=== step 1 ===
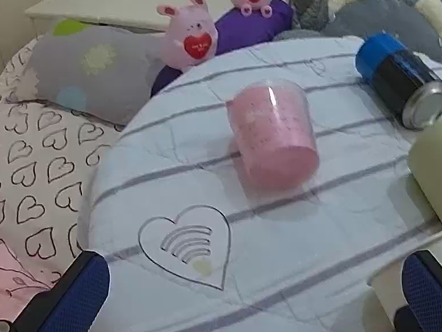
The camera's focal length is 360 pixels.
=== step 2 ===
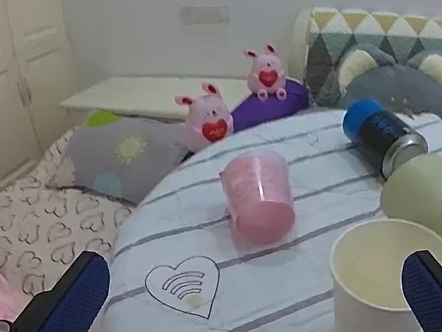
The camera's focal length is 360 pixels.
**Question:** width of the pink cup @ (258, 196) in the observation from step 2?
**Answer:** approx. 5.8 centimetres

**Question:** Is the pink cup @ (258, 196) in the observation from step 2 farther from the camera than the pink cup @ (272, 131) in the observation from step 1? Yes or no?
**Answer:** yes

